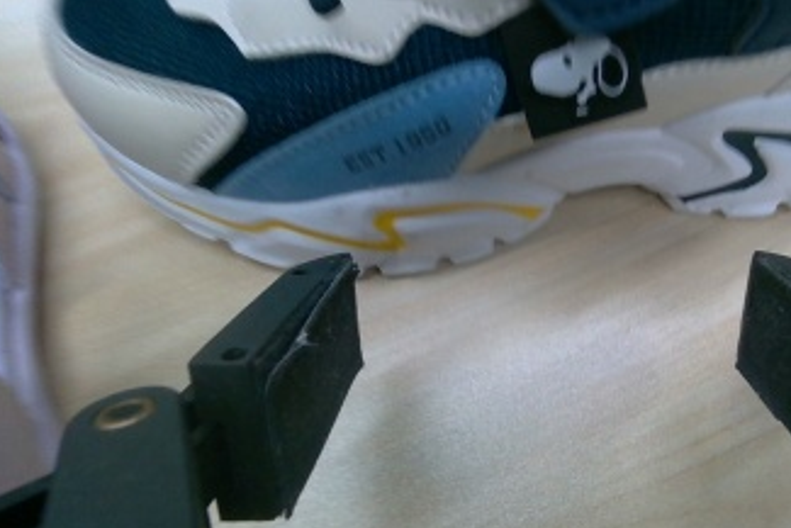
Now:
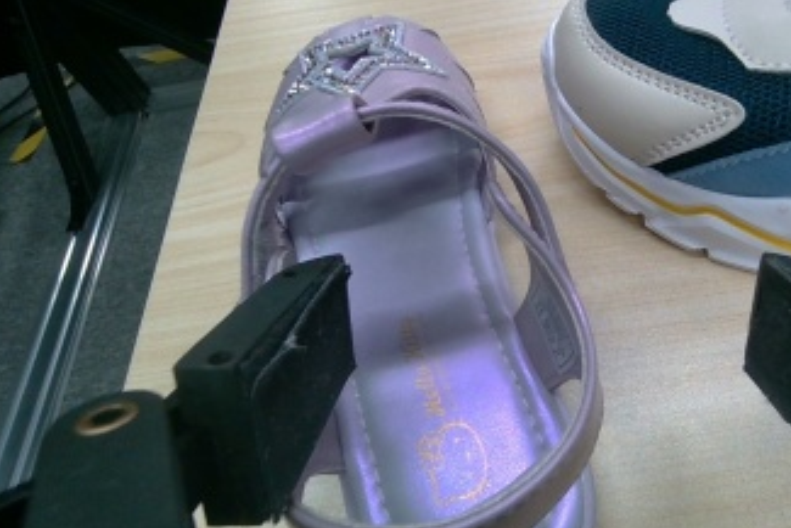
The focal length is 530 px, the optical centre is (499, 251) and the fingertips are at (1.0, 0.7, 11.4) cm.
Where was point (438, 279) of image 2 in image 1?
out of view
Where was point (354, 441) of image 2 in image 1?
out of view
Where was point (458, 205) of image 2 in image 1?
out of view
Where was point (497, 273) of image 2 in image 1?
[8, 358]
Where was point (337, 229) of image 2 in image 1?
out of view
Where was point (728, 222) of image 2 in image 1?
[298, 232]
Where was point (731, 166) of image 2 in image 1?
[260, 172]
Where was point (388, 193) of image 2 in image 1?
out of view
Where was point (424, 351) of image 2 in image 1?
out of view
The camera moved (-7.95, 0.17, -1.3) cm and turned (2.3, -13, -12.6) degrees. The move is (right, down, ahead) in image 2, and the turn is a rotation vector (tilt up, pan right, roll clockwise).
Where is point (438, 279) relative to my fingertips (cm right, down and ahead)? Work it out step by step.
Match in image 1: out of view, so can't triangulate
Estimated depth ≈ 14.2 cm
Right of the camera = (x - centre x) * depth / focal length = (438 - 499) * 14.2 / 530 = -1.6 cm
Down from the camera = (y - centre y) * depth / focal length = (279 - 251) * 14.2 / 530 = 0.8 cm
Offset = (right, down, depth) - fingertips = (-1.6, 0.8, 14.2) - (1.0, 0.7, 11.4) = (-2.6, 0.1, 2.8) cm
Would closing now pinch that exact spot? no
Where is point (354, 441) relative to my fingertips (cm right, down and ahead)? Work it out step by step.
Match in image 1: out of view, so can't triangulate
Estimated depth ≈ 12.5 cm
Right of the camera = (x - centre x) * depth / focal length = (354 - 499) * 12.5 / 530 = -3.4 cm
Down from the camera = (y - centre y) * depth / focal length = (441 - 251) * 12.5 / 530 = 4.5 cm
Offset = (right, down, depth) - fingertips = (-3.4, 4.5, 12.5) - (1.0, 0.7, 11.4) = (-4.4, 3.8, 1.1) cm
Would closing now pinch that exact spot? no
